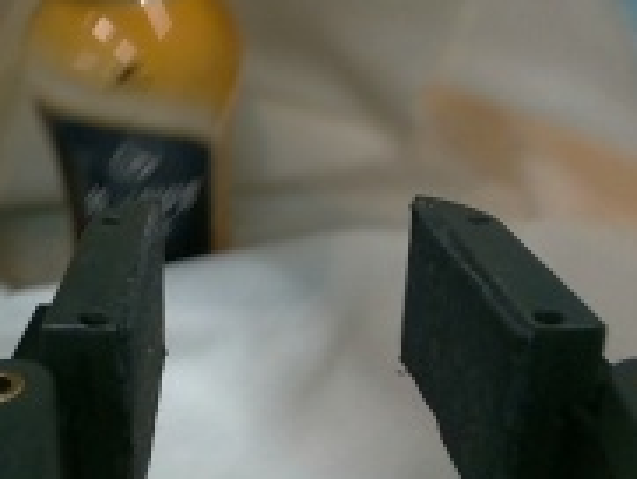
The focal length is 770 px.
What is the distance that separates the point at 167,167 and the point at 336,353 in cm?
7.0

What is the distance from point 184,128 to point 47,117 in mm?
37

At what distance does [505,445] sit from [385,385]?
0.139 meters

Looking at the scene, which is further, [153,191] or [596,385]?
[153,191]

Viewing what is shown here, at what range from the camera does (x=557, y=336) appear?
0.074 metres

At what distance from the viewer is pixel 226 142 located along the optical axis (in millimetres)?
219

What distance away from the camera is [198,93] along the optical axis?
7.71 inches

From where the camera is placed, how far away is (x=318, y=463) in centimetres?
20.2

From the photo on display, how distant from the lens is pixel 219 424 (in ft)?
0.657

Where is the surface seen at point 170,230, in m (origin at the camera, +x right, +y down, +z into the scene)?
(-0.044, -0.003, 0.223)

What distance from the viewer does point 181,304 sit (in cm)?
21.4

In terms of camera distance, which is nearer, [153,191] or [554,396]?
[554,396]

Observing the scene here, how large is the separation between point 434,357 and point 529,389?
20 mm

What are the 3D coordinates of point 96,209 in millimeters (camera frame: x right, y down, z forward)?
(-65, -9, 216)

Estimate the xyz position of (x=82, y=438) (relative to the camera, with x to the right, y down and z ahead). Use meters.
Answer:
(-0.023, 0.020, 0.074)

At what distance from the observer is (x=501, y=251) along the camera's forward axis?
0.089 m

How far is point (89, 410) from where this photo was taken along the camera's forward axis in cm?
7.3

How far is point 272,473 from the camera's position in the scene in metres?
0.198

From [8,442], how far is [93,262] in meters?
0.028
